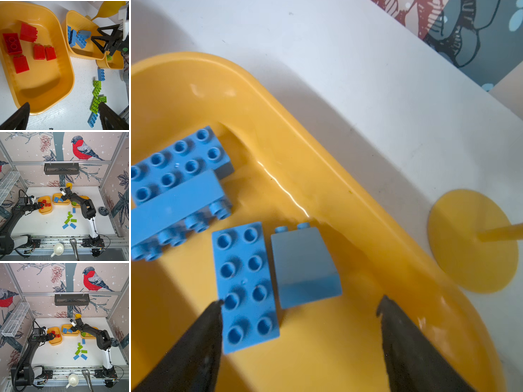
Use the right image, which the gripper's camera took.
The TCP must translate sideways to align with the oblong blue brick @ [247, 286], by 3 cm to the left.
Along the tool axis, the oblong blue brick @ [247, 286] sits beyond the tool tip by 4 cm.
